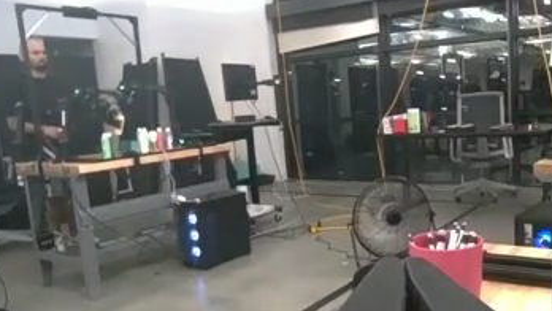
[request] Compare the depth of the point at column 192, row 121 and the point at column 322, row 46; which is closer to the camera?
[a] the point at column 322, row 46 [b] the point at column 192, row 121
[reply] [b]
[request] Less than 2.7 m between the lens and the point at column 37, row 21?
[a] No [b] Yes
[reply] [a]
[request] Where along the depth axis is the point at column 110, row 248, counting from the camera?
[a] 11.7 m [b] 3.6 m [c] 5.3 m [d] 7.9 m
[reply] [b]
